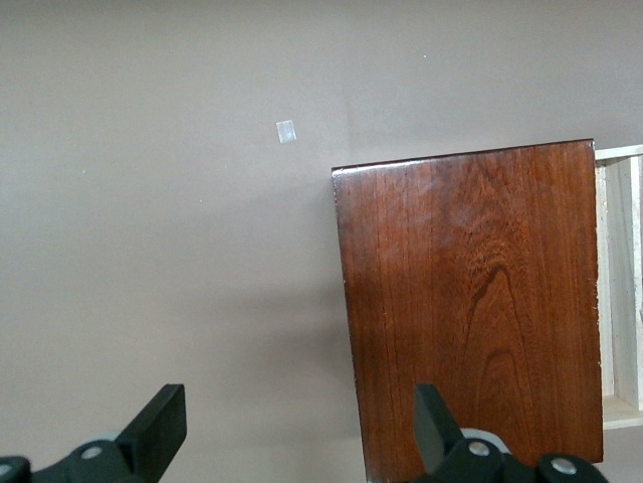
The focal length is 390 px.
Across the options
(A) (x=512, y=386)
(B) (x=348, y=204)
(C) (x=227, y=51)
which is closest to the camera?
(B) (x=348, y=204)

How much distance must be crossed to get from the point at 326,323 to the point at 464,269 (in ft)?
0.92

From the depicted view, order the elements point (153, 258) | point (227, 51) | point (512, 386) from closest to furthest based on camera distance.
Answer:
point (512, 386) → point (227, 51) → point (153, 258)

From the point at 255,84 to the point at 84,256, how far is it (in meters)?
0.37

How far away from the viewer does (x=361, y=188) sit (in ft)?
1.24

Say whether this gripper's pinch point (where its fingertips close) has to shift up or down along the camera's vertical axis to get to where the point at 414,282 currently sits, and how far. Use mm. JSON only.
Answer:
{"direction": "up", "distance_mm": 26}

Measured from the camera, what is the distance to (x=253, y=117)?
0.57 metres

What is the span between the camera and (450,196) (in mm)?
379

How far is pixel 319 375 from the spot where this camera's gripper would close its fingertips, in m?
0.48

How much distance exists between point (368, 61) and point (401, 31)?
63mm

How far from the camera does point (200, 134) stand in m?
0.57

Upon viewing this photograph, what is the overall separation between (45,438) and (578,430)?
2.534ft

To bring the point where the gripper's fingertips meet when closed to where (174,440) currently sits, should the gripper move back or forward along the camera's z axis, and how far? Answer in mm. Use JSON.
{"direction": "back", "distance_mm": 23}

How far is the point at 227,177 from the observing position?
58.3 cm

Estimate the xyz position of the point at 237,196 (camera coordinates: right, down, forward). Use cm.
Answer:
(-13.1, -7.4, 58.6)

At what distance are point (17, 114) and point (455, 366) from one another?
0.69m

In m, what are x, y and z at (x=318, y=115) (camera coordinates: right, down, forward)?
(-0.008, -0.192, 0.571)

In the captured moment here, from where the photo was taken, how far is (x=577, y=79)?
0.56 meters

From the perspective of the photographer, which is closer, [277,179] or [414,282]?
[414,282]

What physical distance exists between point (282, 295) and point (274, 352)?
9.4 cm

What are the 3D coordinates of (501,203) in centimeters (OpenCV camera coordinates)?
(17.4, -4.1, 38.0)

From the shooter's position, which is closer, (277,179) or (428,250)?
(428,250)

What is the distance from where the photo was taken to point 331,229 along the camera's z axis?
59.2 cm

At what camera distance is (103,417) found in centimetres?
63.2

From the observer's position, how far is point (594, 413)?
408 millimetres

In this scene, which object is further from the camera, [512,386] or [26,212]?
[26,212]

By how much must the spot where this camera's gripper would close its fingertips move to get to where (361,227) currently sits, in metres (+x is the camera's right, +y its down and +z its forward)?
(0.046, -0.080, 0.218)
